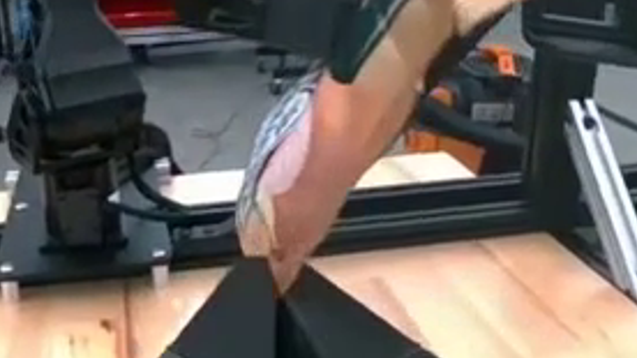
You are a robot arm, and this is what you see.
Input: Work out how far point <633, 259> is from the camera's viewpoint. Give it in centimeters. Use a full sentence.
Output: Point <633, 259> lies at roughly 54.0 cm from the camera.
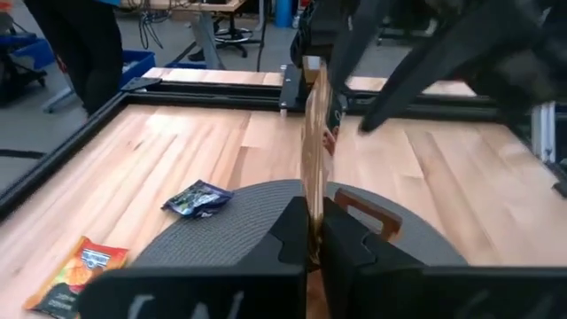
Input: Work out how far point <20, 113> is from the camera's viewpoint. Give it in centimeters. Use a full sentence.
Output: Point <20, 113> lies at roughly 215.4 cm from the camera.
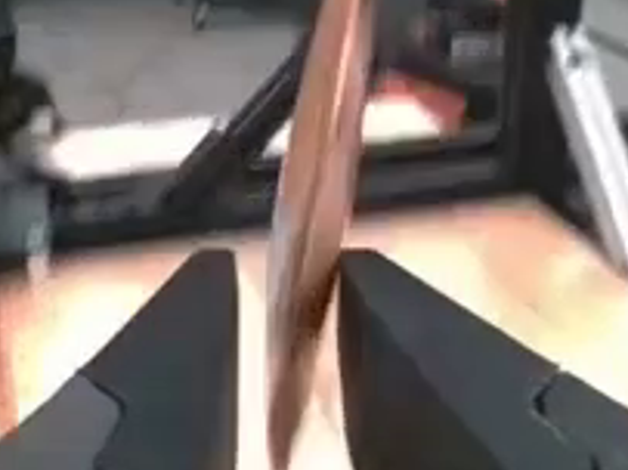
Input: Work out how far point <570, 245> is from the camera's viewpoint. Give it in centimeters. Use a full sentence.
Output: Point <570, 245> lies at roughly 59.1 cm from the camera.
